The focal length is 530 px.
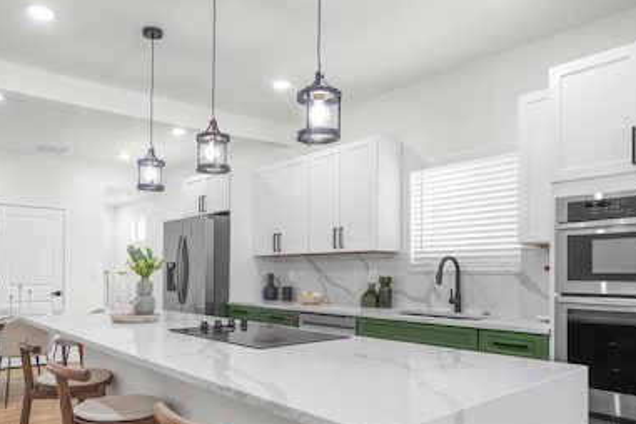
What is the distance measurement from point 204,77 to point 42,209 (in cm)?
364

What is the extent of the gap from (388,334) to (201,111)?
261 centimetres

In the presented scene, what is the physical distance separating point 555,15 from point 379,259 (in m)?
2.14

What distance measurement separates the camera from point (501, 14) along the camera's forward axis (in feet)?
11.0

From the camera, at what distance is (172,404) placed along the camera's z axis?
2.22 metres

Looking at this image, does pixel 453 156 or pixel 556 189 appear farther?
pixel 453 156

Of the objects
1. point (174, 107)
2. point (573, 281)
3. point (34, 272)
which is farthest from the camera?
point (34, 272)

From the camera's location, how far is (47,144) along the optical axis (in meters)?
5.92

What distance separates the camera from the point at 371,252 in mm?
4433

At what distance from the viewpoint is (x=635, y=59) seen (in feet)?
9.20

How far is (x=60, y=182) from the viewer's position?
21.8 feet

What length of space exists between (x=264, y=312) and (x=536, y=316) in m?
2.26

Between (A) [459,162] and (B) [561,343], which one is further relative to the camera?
(A) [459,162]

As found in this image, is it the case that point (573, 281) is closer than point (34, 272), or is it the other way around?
point (573, 281)

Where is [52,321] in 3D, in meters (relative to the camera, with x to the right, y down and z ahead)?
(-1.63, 0.67, 3.03)

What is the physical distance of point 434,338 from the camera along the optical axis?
135 inches

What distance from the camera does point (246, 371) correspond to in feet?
5.26

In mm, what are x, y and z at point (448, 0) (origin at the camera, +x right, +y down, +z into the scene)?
(706, -1165, 3156)

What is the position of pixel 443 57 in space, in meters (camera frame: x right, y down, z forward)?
(0.86, -1.07, 3.96)

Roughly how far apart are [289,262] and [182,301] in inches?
49.0

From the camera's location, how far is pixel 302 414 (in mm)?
1172

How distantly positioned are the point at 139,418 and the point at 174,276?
383cm

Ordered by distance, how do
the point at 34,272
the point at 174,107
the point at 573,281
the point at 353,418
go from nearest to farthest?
the point at 353,418, the point at 573,281, the point at 174,107, the point at 34,272
